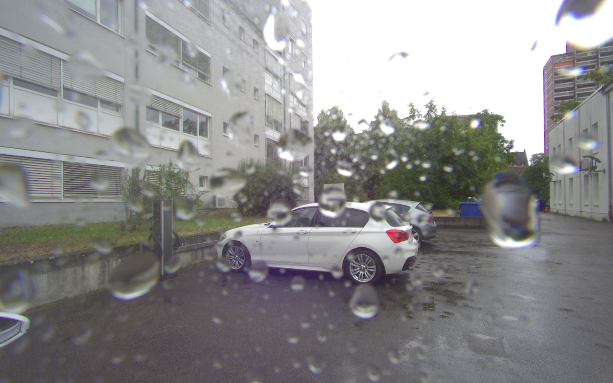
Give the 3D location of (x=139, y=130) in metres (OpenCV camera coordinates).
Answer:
(-6.52, -2.50, 12.20)

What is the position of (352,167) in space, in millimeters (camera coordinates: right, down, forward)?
(5994, -3811, 41431)

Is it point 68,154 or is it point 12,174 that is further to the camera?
point 68,154

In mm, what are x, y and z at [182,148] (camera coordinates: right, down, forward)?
(-5873, -2215, 14778)

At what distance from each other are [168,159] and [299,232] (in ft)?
33.0

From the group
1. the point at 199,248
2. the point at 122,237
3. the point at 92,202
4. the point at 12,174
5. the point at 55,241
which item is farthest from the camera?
the point at 92,202

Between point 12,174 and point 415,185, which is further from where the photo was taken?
point 415,185

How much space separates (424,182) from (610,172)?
1161cm

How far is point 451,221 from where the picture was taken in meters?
14.6

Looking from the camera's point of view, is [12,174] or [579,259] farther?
[12,174]

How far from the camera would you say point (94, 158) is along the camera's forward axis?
1070 cm

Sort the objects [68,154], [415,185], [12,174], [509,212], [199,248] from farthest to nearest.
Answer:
[415,185] → [509,212] → [68,154] → [12,174] → [199,248]

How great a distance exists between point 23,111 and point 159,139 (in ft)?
16.0

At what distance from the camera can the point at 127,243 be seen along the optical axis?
581cm

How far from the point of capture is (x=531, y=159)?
79840 millimetres

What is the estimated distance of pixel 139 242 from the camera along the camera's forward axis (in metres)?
5.92

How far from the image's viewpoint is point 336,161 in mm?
38480

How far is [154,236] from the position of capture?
271 inches

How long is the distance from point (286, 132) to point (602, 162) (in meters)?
22.4

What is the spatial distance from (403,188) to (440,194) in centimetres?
268

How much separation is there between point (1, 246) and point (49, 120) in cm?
589

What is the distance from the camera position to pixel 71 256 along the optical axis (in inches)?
188

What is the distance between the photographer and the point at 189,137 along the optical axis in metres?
15.2
